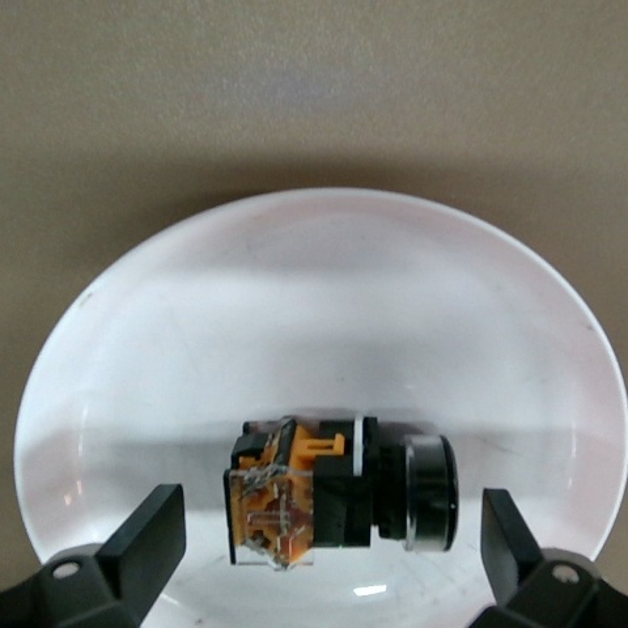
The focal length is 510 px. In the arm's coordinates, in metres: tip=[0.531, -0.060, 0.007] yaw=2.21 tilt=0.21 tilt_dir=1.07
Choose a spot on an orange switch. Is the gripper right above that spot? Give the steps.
Orange switch: at (339, 493)
Going straight down, the gripper lands at: (337, 500)
Error right in the picture ≈ 0.001 m
Error up in the picture ≈ 0.016 m
Picture right, in the arm's axes = (cos(yaw), sin(yaw)) = (cos(2.21), sin(2.21)) = (-0.597, 0.803)
Picture up, in the arm's axes = (-sin(yaw), cos(yaw)) = (-0.803, -0.597)
Move = error right · picture right + error up · picture up = 0.001 · (-0.597, 0.803) + 0.016 · (-0.803, -0.597) = (-0.013, -0.009) m
Target = tip + move = (0.531, -0.060) + (-0.013, -0.009) = (0.518, -0.069) m
Length of the move = √((-0.013)² + (-0.009)²) = 0.016 m
Lined up (within 0.02 m)? 0.016 < 0.02, so yes
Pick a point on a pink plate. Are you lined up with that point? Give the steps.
Pink plate: at (183, 355)
Going straight down, the gripper lands at: (337, 500)
Error right in the picture ≈ -0.044 m
Error up in the picture ≈ 0.049 m
Picture right, in the arm's axes = (cos(yaw), sin(yaw)) = (cos(2.21), sin(2.21)) = (-0.597, 0.803)
Picture up, in the arm's axes = (-sin(yaw), cos(yaw)) = (-0.803, -0.597)
Move = error right · picture right + error up · picture up = -0.044 · (-0.597, 0.803) + 0.049 · (-0.803, -0.597) = (-0.013, -0.065) m
Target = tip + move = (0.531, -0.060) + (-0.013, -0.065) = (0.518, -0.125) m
Length of the move = √((-0.013)² + (-0.065)²) = 0.066 m
Lined up (within 0.02 m)? 0.066 ≥ 0.02, so no
